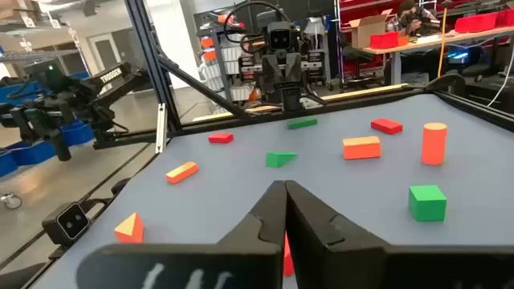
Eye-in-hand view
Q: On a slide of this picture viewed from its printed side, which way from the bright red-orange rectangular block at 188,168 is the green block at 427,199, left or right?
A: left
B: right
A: B
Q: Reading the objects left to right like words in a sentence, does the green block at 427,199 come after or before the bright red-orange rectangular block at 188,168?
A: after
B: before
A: A
